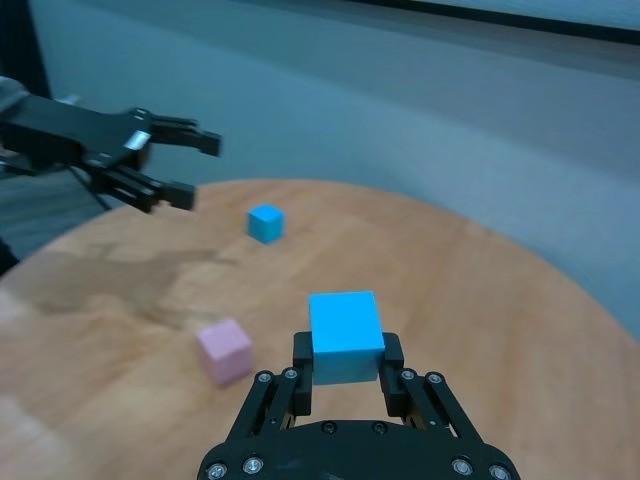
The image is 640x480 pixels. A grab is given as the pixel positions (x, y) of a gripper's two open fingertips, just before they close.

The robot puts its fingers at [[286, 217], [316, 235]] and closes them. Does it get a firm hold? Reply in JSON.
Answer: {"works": false, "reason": "misses"}

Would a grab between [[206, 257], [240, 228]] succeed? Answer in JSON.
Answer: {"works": false, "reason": "finger_hits_object"}

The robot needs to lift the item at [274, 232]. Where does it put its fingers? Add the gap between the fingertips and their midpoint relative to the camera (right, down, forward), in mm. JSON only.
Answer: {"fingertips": [[245, 219], [285, 243]], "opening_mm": 67, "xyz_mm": [-64, -13, 456]}

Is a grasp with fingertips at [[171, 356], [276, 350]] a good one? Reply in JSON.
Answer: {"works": true}

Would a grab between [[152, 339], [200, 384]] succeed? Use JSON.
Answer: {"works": false, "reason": "finger_hits_object"}

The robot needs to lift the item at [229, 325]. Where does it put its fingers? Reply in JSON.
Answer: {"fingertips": [[190, 375], [255, 345]]}

